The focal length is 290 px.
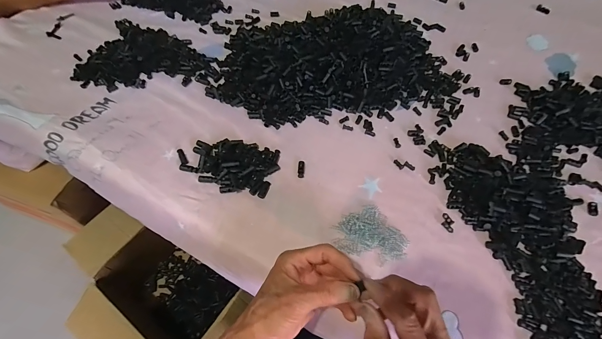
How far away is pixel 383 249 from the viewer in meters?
0.36

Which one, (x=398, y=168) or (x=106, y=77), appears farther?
(x=106, y=77)

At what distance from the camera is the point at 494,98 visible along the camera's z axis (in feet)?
1.67

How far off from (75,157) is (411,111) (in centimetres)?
53.0

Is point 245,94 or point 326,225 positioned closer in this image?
point 326,225

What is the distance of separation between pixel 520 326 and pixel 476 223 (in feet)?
0.39

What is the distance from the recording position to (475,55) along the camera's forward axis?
573 millimetres

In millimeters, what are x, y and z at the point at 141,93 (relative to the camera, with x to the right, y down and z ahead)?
(-278, -132, 505)

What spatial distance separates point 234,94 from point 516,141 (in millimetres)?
460

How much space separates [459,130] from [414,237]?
209 millimetres

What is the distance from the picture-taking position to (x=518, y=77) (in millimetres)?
537

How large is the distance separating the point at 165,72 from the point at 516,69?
0.66 metres

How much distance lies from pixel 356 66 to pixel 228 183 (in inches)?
11.63

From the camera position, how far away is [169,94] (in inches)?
19.80

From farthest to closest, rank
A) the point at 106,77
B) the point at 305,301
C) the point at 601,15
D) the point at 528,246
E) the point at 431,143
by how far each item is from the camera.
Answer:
the point at 601,15 > the point at 106,77 > the point at 431,143 > the point at 528,246 > the point at 305,301

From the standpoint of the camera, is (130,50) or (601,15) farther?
(601,15)

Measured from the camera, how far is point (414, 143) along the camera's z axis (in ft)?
1.49

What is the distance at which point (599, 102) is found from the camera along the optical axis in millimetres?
496

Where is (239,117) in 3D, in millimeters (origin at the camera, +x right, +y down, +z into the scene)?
(-100, -85, 473)

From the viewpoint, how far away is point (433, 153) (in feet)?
1.45

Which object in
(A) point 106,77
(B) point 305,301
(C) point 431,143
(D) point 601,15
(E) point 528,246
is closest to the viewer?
(B) point 305,301

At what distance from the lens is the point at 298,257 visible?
11.43 inches

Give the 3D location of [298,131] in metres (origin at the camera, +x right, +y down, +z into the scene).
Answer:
(-0.004, -0.061, 0.462)
